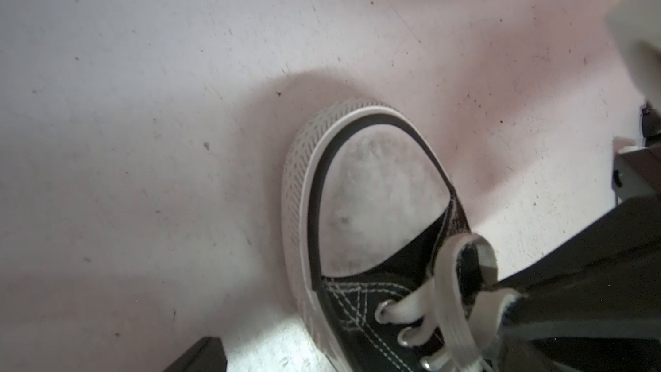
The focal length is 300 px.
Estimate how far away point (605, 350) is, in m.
0.12
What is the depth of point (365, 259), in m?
0.10
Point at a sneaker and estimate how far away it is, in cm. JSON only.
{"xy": [392, 270], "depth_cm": 11.0}
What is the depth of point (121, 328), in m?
0.10
